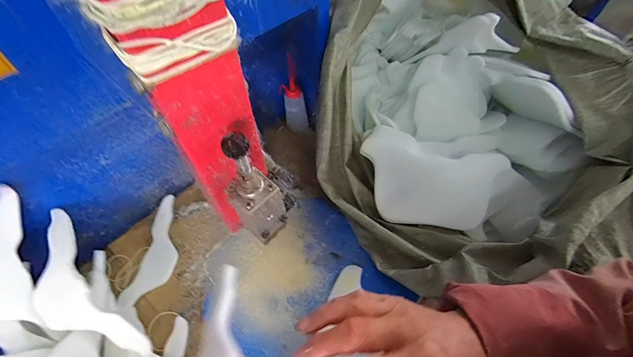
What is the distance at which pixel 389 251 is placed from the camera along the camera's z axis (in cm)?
53.5

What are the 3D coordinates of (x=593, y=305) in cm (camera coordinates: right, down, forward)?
(25.9, 11.9, 28.0)

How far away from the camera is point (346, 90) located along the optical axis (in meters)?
0.556

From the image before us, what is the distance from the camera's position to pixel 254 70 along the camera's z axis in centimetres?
60.6

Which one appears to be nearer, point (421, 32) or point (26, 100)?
point (26, 100)

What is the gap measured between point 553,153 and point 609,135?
0.079 metres

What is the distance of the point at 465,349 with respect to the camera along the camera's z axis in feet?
0.777

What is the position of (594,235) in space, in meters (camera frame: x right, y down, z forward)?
(0.408, 0.083, 0.439)

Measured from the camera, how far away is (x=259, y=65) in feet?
1.996

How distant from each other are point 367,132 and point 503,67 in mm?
281

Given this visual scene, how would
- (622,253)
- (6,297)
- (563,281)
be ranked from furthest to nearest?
(622,253), (6,297), (563,281)

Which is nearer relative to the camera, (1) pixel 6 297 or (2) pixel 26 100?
(2) pixel 26 100

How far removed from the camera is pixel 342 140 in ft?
1.859

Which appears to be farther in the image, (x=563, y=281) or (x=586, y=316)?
(x=563, y=281)

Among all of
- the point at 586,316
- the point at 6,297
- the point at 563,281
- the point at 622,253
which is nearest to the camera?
the point at 586,316

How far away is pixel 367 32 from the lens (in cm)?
76.3

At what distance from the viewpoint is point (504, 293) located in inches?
11.56

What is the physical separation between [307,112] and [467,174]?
36.5 cm

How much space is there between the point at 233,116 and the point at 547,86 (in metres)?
0.537

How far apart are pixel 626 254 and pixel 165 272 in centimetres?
71.6

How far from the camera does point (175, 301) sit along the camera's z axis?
0.502 m

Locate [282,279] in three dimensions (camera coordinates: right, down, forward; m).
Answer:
(-0.060, 0.174, 0.518)

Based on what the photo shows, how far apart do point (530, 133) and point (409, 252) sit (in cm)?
34.2
